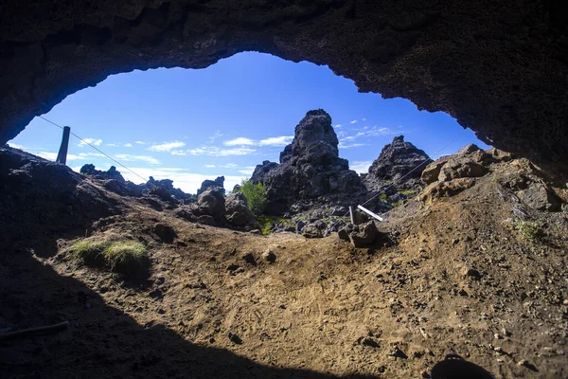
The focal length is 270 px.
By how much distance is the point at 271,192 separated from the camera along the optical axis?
112 feet

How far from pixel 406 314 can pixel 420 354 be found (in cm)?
100

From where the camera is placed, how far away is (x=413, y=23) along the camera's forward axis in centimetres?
428

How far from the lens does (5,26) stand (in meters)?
4.08

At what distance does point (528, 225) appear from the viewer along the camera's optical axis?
6250 mm

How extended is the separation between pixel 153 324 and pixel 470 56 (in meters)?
7.43

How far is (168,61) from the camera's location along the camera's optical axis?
5.95 meters

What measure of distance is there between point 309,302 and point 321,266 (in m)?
1.40

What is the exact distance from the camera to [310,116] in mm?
35844

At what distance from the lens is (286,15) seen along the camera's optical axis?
4836 mm

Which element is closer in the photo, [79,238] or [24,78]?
[24,78]

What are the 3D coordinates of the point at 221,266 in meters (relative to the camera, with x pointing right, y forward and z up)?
(-1.79, 7.90, -2.23)

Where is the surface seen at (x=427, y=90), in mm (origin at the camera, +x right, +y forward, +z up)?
(2957, 5629, 2040)

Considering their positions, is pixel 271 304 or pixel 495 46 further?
pixel 271 304

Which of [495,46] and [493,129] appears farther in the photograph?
[493,129]

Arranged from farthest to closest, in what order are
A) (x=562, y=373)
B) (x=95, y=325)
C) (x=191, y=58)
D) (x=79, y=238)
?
(x=79, y=238) > (x=191, y=58) > (x=95, y=325) > (x=562, y=373)

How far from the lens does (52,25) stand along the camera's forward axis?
439cm

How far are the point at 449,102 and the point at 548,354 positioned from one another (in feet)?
14.8

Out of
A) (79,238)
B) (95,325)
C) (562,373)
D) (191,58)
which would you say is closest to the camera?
(562,373)

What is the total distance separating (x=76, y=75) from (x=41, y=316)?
4878 millimetres

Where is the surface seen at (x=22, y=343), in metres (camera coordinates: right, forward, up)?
(-4.02, 4.19, -2.36)

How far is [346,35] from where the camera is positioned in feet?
16.0

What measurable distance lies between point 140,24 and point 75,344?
5519 mm
